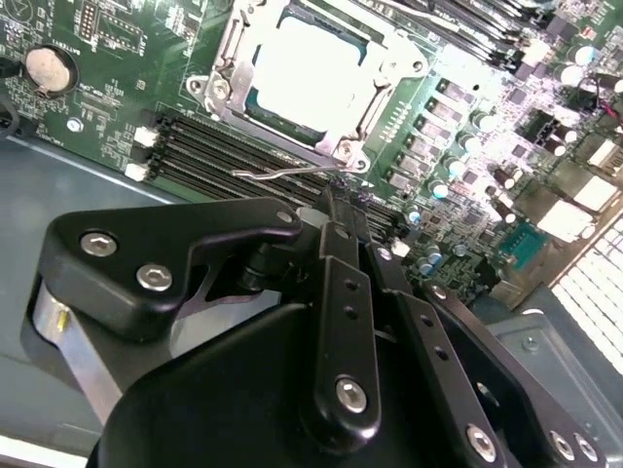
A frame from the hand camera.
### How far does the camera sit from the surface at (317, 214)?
5.3 inches.

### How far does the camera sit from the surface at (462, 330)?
4.1 inches.

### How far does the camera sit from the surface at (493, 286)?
8.8 inches.

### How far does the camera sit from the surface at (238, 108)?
7.5 inches.

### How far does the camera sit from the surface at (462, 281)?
9.8 inches.

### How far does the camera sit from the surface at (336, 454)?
2.3 inches.

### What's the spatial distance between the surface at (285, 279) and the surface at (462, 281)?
6.9 inches.

